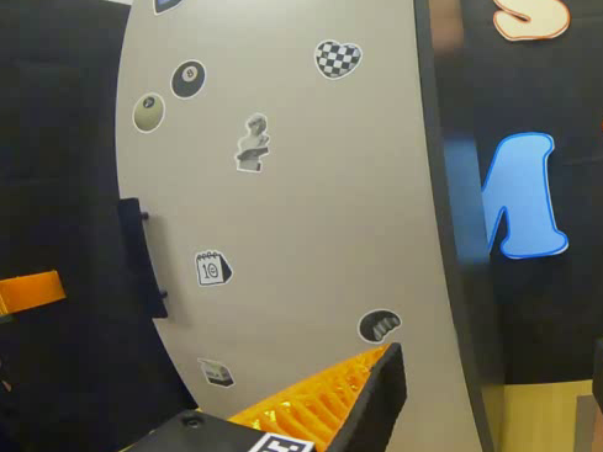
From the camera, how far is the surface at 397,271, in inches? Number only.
14.3
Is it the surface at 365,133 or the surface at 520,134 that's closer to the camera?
surface at 365,133
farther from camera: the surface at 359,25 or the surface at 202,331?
surface at 202,331
